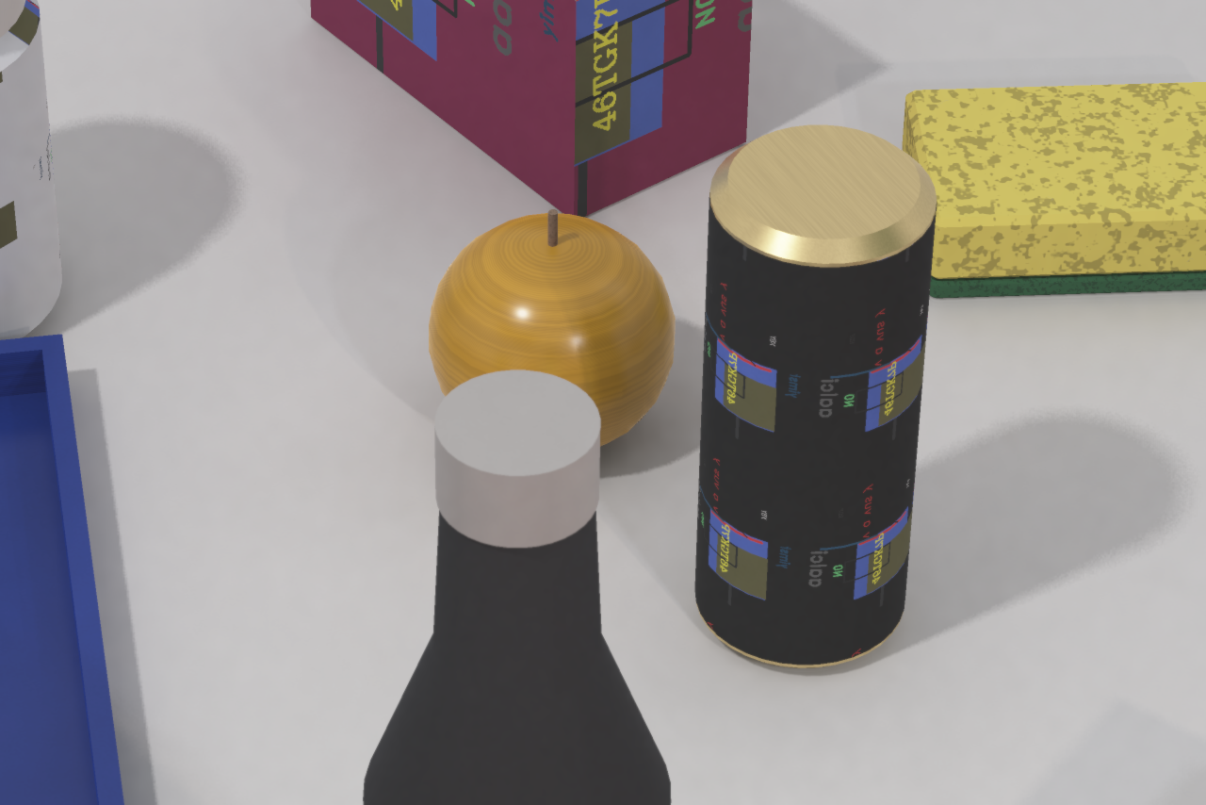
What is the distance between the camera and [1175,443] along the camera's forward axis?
1.119m

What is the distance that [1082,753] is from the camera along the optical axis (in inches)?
40.42

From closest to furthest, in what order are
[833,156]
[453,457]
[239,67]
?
[453,457] → [833,156] → [239,67]

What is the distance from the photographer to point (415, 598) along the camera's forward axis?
3.501 feet

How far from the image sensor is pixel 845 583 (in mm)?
1027

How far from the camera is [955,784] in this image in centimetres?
101.8

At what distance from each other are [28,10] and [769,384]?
0.786ft

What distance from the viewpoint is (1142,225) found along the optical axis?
1153 mm

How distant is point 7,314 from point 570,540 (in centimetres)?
39.8

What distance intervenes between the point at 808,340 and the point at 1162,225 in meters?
0.208

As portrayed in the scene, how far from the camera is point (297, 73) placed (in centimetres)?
124.5

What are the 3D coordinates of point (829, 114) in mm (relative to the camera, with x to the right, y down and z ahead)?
(66, -84, 1233)

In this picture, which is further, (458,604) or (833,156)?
(833,156)

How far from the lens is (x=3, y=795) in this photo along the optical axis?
1006mm

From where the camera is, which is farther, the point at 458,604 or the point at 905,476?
the point at 905,476

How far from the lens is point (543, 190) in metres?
1.196

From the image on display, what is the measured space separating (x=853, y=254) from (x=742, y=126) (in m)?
0.256

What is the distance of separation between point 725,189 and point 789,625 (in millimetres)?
119

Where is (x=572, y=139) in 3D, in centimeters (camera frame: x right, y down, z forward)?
(-0.9, -7.3, 117.2)

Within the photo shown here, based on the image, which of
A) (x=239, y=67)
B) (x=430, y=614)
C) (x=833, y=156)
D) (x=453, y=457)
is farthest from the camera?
(x=239, y=67)

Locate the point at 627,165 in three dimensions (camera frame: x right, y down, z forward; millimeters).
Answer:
(7, -67, 1191)

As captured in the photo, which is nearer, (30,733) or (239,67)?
(30,733)

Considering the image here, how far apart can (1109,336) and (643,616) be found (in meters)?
0.173
